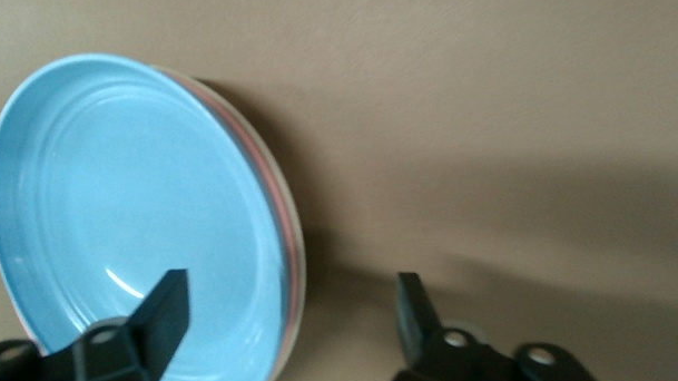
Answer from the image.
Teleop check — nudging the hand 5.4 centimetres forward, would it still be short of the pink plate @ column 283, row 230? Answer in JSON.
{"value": false}
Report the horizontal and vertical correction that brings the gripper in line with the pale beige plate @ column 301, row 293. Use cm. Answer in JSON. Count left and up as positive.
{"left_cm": 0.0, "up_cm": -1.7}
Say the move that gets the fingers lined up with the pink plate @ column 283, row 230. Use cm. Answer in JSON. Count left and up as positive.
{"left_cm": 0.7, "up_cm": 1.5}
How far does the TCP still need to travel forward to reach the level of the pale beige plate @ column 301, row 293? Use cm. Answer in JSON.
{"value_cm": 2.9}
